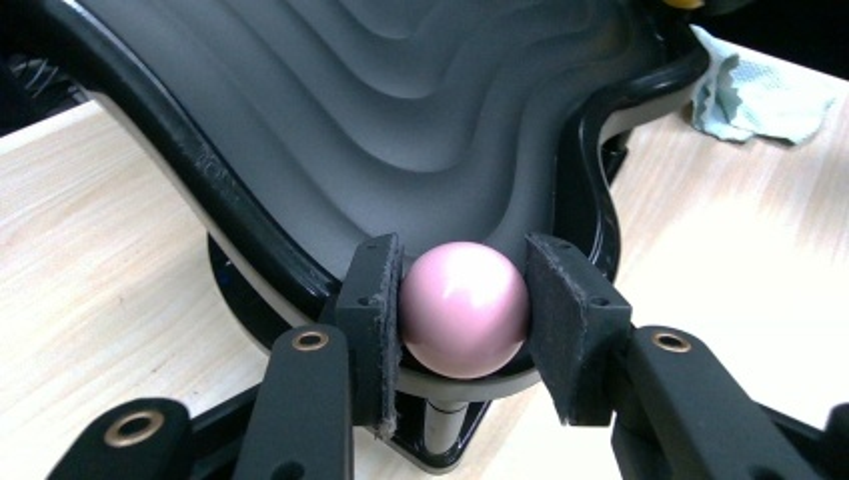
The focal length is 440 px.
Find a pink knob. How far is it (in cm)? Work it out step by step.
Pixel: (463, 307)
Edge pixels: (464, 243), (464, 379)
Size in pixels = 379 − 243 = 136 px
Real size ≈ 2.9 cm
Depth = focal length × real size ÷ size in pixels = 440 × 2.9 ÷ 136 = 9.4 cm
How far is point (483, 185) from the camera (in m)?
0.174
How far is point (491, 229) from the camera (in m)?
0.167
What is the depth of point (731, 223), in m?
0.301
